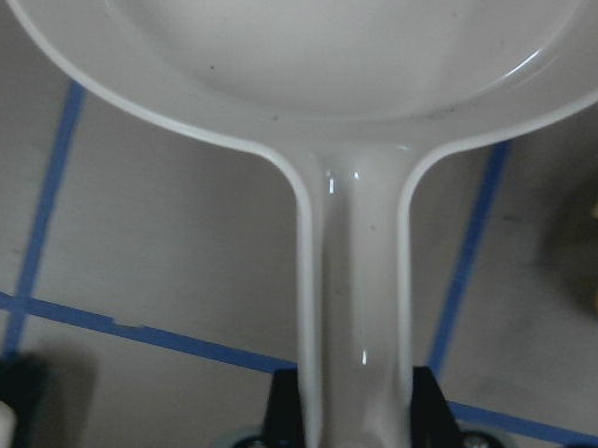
So how far is the point at x=447, y=191 from the point at x=161, y=139? In cm, please. Digits only. 16
So how far is the point at x=576, y=250 from the point at x=547, y=110? In cm, please. Digits only. 18
So how far is the point at x=308, y=439 from the point at x=596, y=261? In cm, please. Digits only. 24
How far is the point at x=447, y=191 from where the picture was taken? In cm, please. Digits only. 30
How far does the camera sit from the point at x=576, y=250? In cm, please. Digits only. 30
Which is at less depth: the point at x=596, y=261 or the point at x=308, y=439? point at x=308, y=439
Estimate depth: the point at x=581, y=378. In cm, please. Digits only. 31
Which is nearest the camera out of the point at x=161, y=139 and the point at x=547, y=110? point at x=547, y=110
